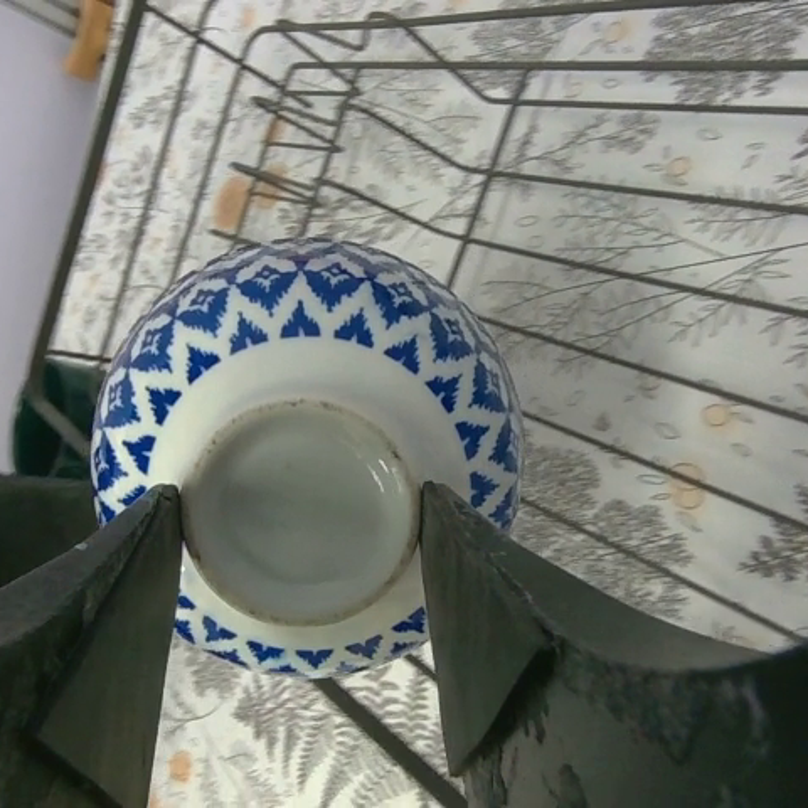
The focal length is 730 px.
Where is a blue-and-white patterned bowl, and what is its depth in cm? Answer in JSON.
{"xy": [305, 394], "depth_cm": 14.4}
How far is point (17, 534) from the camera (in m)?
0.265
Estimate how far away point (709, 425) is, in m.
0.256
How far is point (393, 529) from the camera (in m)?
0.145
